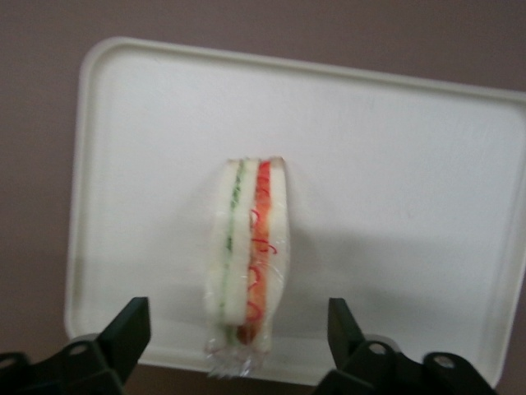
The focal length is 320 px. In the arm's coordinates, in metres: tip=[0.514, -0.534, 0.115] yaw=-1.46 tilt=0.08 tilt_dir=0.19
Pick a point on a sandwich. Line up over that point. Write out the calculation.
Sandwich: at (246, 262)
Spot straight below the gripper: (246, 279)
Error right in the picture ≈ 0.001 m
Error up in the picture ≈ 0.010 m
Picture right, in the arm's axes = (cos(yaw), sin(yaw)) = (cos(-1.46), sin(-1.46)) = (0.111, -0.994)
Picture up, in the arm's axes = (-sin(yaw), cos(yaw)) = (0.994, 0.111)
Move = error right × picture right + error up × picture up = 0.001 × (0.111, -0.994) + 0.010 × (0.994, 0.111) = (0.010, 0.000) m
New position = tip + move = (0.514, -0.534) + (0.010, 0.000) = (0.524, -0.534) m
Distance to move = √(0.010² + 0.000²) = 0.010 m
Lined up to begin with (within 0.02 m)? 0.010 < 0.02, so yes
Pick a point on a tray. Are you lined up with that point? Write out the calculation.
Tray: at (394, 188)
Spot straight below the gripper: (246, 279)
Error right in the picture ≈ 0.122 m
Error up in the picture ≈ 0.053 m
Picture right, in the arm's axes = (cos(yaw), sin(yaw)) = (cos(-1.46), sin(-1.46)) = (0.111, -0.994)
Picture up, in the arm's axes = (-sin(yaw), cos(yaw)) = (0.994, 0.111)
Move = error right × picture right + error up × picture up = 0.122 × (0.111, -0.994) + 0.053 × (0.994, 0.111) = (0.066, -0.115) m
New position = tip + move = (0.514, -0.534) + (0.066, -0.115) = (0.580, -0.649) m
Distance to move = √(0.066² + (-0.115)²) = 0.133 m
Lined up (within 0.02 m)? 0.133 ≥ 0.02, so no
